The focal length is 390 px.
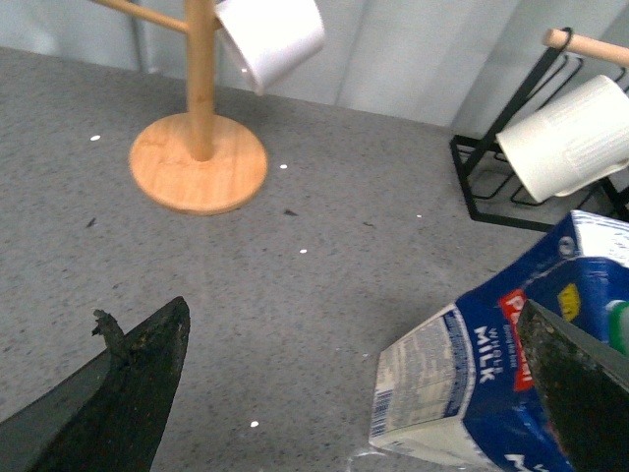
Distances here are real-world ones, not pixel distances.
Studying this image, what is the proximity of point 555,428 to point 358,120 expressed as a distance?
1.492 feet

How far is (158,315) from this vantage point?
90mm

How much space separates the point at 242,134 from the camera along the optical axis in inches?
16.33

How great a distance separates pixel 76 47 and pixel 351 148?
1.070 feet

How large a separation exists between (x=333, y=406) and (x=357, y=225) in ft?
0.58

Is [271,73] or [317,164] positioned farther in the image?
[317,164]

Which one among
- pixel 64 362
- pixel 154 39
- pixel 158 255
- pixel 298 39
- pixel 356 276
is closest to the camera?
pixel 64 362

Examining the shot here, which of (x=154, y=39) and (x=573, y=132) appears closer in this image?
(x=573, y=132)

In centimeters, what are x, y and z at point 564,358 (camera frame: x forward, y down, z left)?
(8.4, 2.5, -5.4)

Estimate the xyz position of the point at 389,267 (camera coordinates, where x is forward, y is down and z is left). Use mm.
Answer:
(373, 24, -72)

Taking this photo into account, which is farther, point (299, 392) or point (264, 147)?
point (264, 147)

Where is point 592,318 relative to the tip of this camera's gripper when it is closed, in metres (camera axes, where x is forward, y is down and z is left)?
(0.036, 0.005, -0.090)

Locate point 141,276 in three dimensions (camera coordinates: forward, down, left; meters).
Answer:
(0.311, 0.027, 0.137)

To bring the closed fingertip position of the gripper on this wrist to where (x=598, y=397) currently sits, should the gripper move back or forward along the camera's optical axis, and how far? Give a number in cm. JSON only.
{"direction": "back", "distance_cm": 2.6}

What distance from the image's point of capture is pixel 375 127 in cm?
49.8

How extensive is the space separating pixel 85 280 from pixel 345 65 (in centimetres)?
35.8

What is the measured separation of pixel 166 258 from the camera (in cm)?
32.6

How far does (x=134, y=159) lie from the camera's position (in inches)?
14.31

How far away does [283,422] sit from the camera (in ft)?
0.90

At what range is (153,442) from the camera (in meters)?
0.09

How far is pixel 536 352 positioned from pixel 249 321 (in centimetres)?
24.3

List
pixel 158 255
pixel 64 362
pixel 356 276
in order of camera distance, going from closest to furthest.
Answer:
pixel 64 362 < pixel 158 255 < pixel 356 276

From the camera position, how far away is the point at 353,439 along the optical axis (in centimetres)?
27.8

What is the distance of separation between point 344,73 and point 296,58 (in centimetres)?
18.2

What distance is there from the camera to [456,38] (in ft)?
1.45

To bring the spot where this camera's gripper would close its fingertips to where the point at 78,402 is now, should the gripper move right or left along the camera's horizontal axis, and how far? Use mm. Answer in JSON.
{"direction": "left", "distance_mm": 48}

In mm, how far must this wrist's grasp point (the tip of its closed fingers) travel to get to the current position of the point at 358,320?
238
